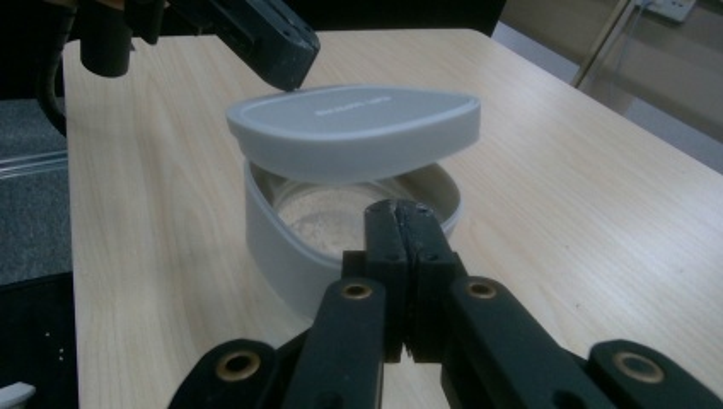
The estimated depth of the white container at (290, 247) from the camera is 0.106 m.
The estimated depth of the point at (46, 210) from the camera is 1.000 m.
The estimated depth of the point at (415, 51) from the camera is 0.514 m.
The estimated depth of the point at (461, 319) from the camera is 0.062 m.
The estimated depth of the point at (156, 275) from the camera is 0.211 m.
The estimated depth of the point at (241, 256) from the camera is 0.229 m.
